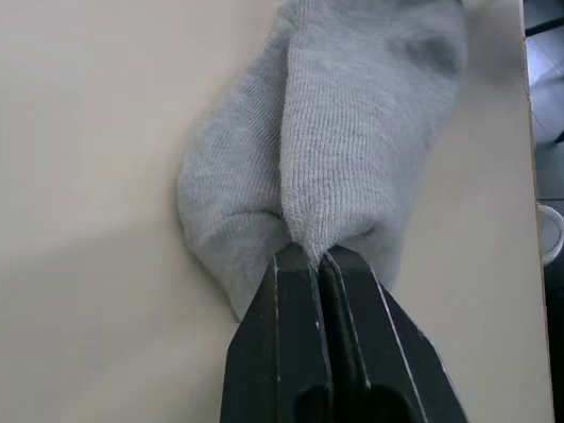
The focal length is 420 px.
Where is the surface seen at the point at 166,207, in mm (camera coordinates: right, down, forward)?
(-35, -1, 124)

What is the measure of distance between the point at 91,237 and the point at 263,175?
52 millimetres

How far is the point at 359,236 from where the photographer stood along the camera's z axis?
3.89 inches

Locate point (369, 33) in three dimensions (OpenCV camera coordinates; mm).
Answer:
(34, -71, 169)

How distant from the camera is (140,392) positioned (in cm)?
10.5

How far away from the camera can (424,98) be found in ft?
0.535

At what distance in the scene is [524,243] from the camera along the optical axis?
190 mm

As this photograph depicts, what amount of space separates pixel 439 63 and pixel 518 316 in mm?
109

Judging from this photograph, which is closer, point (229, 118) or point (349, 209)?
point (349, 209)

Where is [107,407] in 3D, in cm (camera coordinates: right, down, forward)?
(-4.4, 4.9, 10.1)

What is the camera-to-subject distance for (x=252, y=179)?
120 millimetres

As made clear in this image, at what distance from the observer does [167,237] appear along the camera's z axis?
12.1 centimetres

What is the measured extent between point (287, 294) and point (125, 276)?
0.207 feet

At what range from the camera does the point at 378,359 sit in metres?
0.061

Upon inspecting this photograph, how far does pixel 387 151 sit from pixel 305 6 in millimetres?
79

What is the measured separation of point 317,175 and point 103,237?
63 millimetres

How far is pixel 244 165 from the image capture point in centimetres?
12.3

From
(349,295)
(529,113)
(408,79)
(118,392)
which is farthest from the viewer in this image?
(529,113)

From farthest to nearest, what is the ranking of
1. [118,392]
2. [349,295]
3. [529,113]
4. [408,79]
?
[529,113]
[408,79]
[118,392]
[349,295]

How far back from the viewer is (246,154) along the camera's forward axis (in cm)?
12.6

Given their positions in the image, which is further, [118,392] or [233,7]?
[233,7]

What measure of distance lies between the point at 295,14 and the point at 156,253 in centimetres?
10.8
